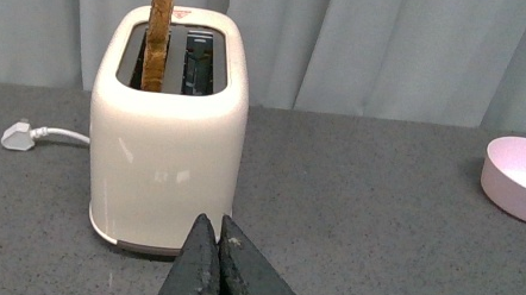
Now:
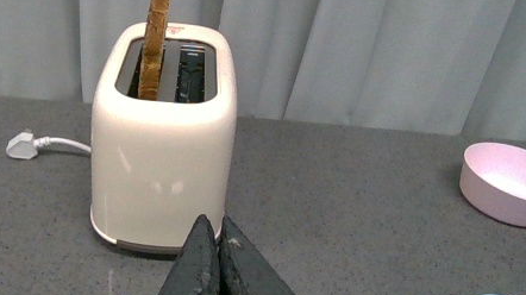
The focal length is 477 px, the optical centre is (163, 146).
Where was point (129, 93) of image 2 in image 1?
[131, 83]
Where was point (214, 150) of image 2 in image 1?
[223, 145]
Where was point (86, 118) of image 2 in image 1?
[85, 107]
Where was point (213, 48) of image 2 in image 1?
[222, 34]
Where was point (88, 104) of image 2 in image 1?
[88, 92]
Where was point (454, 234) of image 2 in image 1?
[475, 235]
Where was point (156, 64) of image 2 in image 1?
[161, 52]
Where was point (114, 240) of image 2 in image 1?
[115, 241]
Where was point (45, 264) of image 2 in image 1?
[41, 265]
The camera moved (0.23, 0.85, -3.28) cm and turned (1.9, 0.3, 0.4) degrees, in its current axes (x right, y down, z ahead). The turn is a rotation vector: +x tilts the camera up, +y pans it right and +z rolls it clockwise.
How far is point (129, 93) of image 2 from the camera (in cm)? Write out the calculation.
In image 1: (131, 83)
Lens distortion: small
Corrected for the turn = (131, 83) rotated by (-1.9, -0.3, -0.4) degrees = (128, 99)
Disparity in y = 99 - 93 = 6 px, too small to triangulate
Depth by eye: about 42.1 cm
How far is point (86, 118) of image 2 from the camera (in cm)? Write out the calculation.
In image 1: (85, 107)
Lens distortion: small
Corrected for the turn = (85, 107) rotated by (-1.9, -0.3, -0.4) degrees = (82, 123)
Disparity in y = 123 - 118 = 5 px, too small to triangulate
Depth by eye: about 68.8 cm
